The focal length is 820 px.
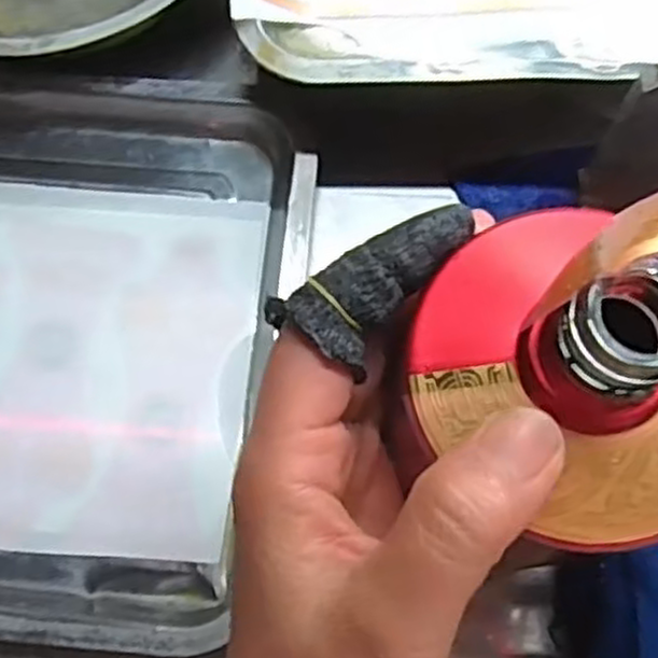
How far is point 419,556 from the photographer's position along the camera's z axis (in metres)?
0.17

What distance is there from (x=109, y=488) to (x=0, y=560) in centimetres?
5.5

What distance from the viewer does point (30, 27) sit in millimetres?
427

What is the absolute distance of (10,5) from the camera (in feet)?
1.41

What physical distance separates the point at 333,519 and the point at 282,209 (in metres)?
0.22

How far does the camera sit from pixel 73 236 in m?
0.39

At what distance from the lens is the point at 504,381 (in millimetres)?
186

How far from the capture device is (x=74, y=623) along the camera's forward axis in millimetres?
321

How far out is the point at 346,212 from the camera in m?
0.40

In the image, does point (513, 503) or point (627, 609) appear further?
point (627, 609)

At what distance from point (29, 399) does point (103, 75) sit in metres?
0.16

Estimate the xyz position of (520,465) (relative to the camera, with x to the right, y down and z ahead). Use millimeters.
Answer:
(40, 29, 170)

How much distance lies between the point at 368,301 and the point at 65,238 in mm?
236

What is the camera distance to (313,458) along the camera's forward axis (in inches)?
7.68

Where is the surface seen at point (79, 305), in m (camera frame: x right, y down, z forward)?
(-0.117, -0.010, 0.381)

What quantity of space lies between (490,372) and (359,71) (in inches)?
7.78

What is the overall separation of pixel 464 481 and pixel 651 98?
21.6 cm

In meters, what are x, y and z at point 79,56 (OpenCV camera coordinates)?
(-0.122, -0.131, 0.405)

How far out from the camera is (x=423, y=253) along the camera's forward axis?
0.20m
